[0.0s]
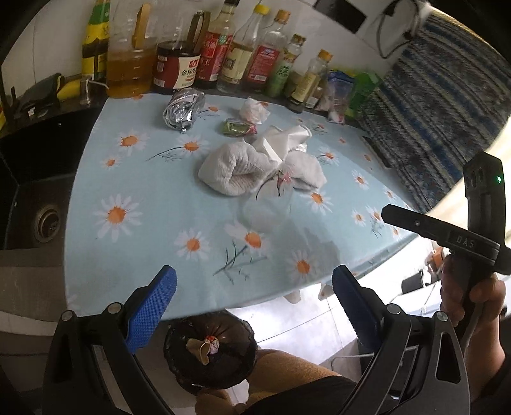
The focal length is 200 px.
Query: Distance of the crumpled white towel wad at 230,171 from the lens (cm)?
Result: The depth is 23.1 cm.
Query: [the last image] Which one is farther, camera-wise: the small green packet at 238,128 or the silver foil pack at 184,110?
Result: The small green packet sits farther back.
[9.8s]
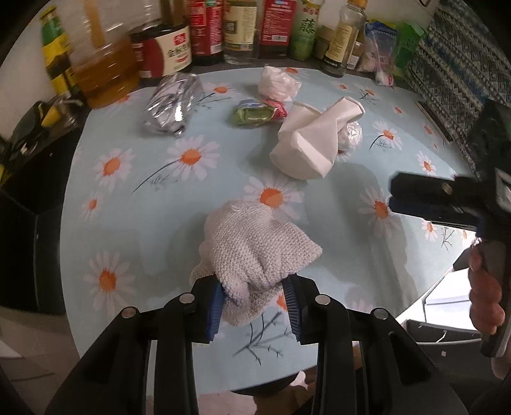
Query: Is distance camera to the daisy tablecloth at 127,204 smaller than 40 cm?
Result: Yes
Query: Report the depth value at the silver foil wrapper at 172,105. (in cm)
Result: 17.5 cm or so.
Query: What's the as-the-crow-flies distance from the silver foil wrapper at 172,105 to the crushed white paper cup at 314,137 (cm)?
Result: Around 15.0 cm, point to point.
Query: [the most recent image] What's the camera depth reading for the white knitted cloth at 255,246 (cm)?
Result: It's about 10.1 cm away.
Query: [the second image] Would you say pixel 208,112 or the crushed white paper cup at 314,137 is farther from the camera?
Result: The farther one is pixel 208,112.
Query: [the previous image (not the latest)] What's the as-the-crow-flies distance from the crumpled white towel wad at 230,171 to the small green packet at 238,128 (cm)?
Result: 13.6 cm
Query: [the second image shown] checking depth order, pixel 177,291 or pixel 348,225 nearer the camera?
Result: Pixel 177,291 is the nearer one.
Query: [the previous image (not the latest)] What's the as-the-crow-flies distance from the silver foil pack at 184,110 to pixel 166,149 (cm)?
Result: My estimate is 6.9 cm.
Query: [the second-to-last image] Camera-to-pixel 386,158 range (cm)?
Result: Close to 58.5 cm.
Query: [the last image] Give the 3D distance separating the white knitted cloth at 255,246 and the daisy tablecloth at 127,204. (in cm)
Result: About 15.4 cm, straight-line.
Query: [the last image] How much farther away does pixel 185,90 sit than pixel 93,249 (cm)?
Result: Approximately 2.7 cm.
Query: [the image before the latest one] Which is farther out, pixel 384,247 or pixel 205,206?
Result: Pixel 384,247 is deeper.
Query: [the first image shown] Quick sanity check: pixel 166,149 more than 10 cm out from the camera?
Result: Yes
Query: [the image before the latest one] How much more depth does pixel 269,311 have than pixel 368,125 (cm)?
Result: 39.2 cm.
